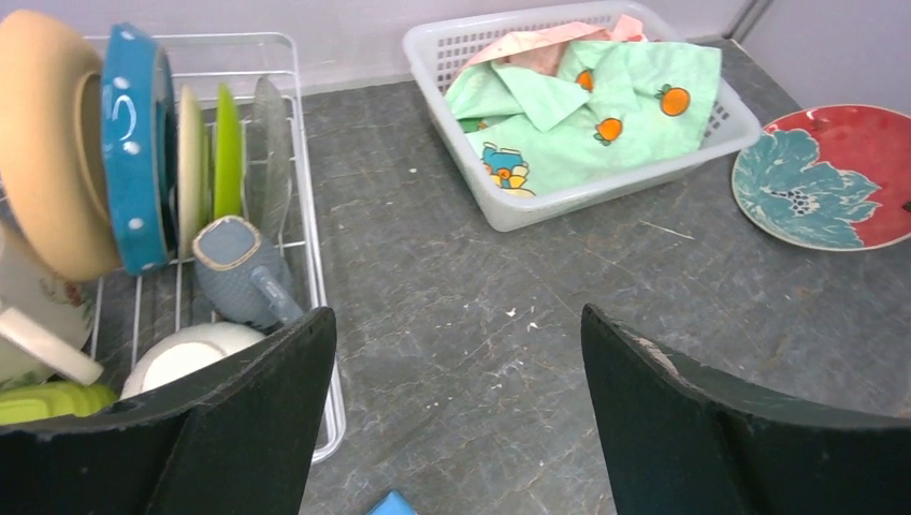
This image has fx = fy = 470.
Which way, and how far, should the hand shift sideways to be centered on the blue dotted plate @ <134, 151>? (in centimeters)
Answer:
20.7 left
By how much should the gripper move forward to bring its tips level with the blue dotted plate @ <134, 151>? (in centimeters)
Answer:
16.1
